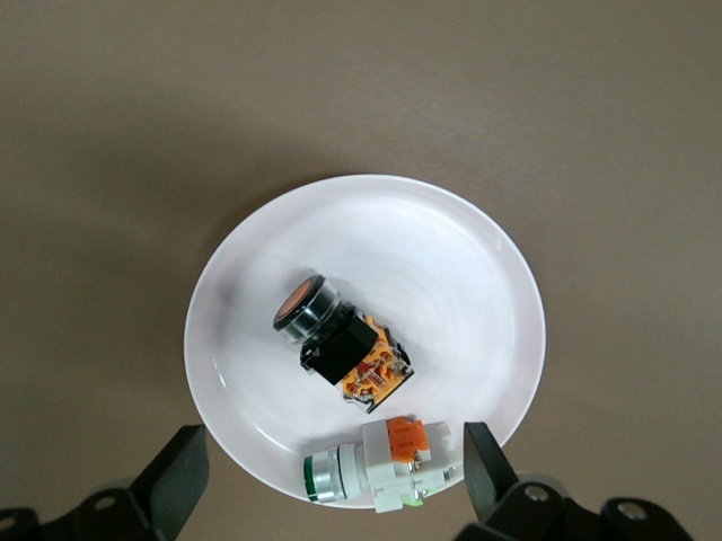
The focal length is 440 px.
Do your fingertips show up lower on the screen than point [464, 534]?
No

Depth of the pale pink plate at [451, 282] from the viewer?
About 9.0 inches

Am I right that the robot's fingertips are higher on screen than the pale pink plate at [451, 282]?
No

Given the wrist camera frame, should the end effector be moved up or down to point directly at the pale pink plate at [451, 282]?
Up

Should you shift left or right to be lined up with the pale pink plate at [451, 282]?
Right

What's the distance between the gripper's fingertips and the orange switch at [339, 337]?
About 2.0 inches

